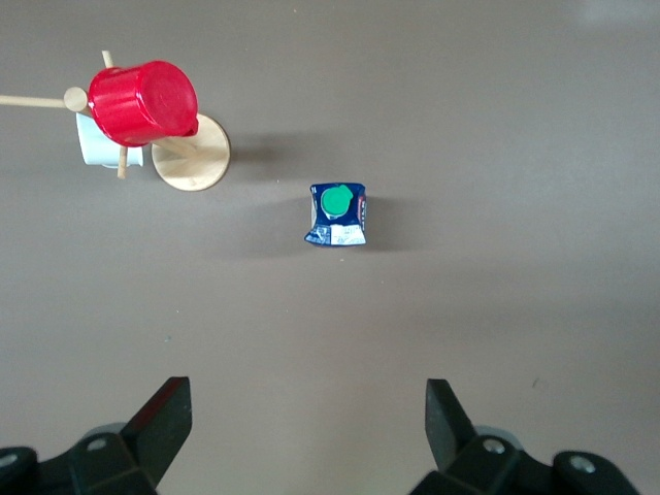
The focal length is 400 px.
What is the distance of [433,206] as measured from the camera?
65.0 cm

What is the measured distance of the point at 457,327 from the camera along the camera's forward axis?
26.23 inches

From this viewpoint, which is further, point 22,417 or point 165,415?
point 22,417

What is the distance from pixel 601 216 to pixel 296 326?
53.3cm

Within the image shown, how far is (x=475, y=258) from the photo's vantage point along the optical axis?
0.656 meters

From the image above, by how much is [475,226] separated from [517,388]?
11.21 inches

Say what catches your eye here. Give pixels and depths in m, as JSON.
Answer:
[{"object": "table", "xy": [309, 417], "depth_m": 0.685}]

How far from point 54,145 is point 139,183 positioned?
154 mm

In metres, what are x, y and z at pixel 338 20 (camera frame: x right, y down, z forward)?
(0.009, -0.367, 0.628)

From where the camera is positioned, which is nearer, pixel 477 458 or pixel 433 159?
pixel 477 458

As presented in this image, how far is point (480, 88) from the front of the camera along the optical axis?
0.633 m

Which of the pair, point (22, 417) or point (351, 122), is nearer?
point (351, 122)

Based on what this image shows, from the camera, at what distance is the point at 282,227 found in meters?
0.658

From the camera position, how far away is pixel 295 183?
25.65 inches

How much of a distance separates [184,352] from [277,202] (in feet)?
0.988

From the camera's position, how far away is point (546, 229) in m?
0.650

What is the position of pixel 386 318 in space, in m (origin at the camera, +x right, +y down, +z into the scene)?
(0.088, 0.110, 0.667)

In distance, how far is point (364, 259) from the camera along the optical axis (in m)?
0.660
